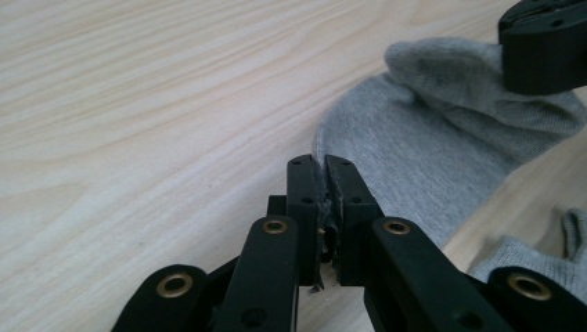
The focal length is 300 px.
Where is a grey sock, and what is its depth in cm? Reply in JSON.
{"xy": [435, 132], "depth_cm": 14.0}
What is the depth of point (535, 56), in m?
0.087
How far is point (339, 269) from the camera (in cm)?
8.0
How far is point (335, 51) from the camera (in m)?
0.171
